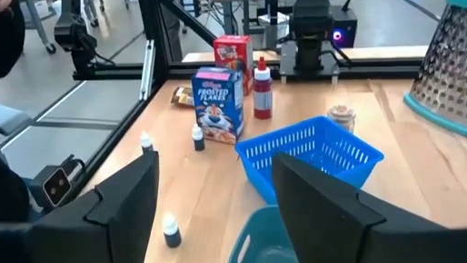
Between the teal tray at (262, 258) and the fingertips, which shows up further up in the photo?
the fingertips
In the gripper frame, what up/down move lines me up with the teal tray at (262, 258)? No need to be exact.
down 203 mm
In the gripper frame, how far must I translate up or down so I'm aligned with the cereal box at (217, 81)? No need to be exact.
down 56 mm
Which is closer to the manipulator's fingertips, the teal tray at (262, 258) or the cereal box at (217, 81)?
the teal tray
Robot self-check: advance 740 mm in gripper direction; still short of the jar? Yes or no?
no
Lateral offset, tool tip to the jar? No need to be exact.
right 216 mm
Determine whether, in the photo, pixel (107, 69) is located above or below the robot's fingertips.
above
